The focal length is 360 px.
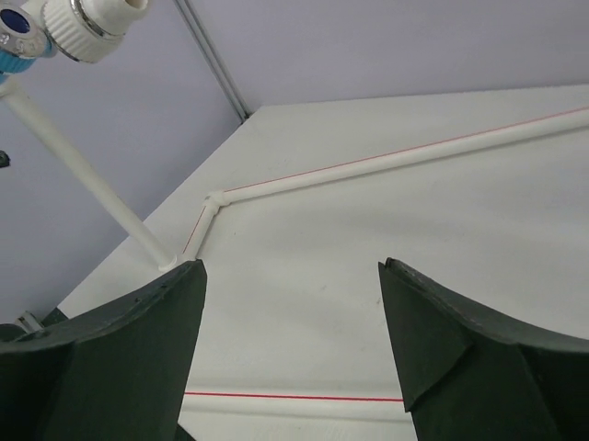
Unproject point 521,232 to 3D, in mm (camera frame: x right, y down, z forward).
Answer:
(266, 9, 419)

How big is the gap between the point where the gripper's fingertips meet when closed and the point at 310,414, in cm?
27.9

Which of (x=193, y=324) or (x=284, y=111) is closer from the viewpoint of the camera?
(x=193, y=324)

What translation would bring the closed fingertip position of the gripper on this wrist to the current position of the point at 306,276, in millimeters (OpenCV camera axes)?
(17, 53, 353)

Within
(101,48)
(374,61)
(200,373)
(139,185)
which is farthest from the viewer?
(139,185)

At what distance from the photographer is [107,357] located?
0.233 ft

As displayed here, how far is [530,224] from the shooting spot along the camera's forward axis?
422 mm

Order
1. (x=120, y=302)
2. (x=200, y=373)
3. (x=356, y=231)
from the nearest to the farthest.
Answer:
(x=120, y=302) < (x=200, y=373) < (x=356, y=231)

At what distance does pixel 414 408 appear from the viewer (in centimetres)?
10.8

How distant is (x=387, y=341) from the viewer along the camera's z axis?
39.1 cm

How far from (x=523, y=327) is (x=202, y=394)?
0.42 metres

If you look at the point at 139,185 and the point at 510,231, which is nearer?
the point at 510,231

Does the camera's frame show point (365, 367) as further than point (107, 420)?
Yes

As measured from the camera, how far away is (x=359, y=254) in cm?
49.3

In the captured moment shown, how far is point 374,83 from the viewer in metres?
0.77

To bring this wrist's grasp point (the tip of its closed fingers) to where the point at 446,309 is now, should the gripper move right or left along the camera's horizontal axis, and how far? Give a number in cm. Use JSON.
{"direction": "right", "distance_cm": 4.0}

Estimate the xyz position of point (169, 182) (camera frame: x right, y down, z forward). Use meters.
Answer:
(-0.332, -0.114, 0.946)

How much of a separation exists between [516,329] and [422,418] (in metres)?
0.04

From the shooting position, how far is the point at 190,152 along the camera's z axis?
98.0 centimetres

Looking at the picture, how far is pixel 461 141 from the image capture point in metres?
0.54

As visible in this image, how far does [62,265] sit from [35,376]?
869 mm

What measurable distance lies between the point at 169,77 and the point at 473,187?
2.498 ft

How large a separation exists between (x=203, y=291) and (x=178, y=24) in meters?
0.95

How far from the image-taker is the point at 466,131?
584 millimetres

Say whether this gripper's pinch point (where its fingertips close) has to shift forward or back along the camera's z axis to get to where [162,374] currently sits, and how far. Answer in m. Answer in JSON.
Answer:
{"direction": "back", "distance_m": 0.049}

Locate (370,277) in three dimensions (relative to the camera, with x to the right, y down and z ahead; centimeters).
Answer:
(9.6, 6.6, 46.0)

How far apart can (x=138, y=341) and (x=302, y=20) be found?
31.99 inches
